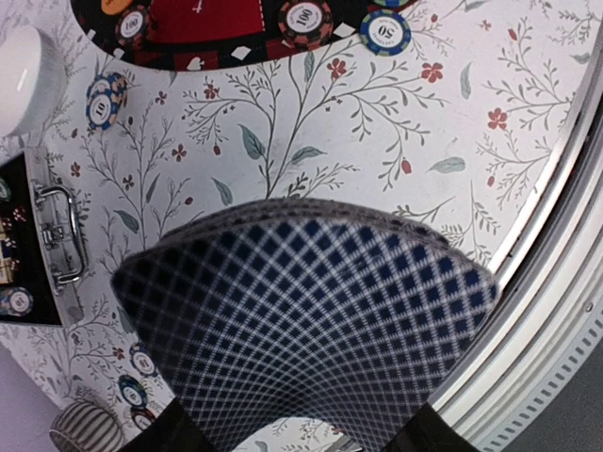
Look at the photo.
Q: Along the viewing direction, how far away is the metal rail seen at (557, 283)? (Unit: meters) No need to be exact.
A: around 0.21 meters
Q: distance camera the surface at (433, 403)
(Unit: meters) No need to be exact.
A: around 0.25 meters
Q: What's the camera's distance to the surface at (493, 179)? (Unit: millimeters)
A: around 216 millimeters
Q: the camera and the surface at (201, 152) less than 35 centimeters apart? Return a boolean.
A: true
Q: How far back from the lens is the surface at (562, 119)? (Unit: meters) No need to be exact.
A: around 0.20 meters
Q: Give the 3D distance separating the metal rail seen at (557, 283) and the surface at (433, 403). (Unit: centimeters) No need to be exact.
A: around 16 centimeters
